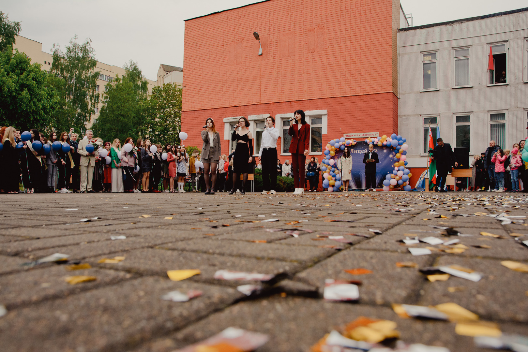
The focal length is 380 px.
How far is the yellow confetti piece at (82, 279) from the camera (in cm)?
130.4
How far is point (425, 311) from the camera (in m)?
1.007
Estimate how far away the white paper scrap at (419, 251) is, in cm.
184.6
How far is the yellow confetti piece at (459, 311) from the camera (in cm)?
100.6
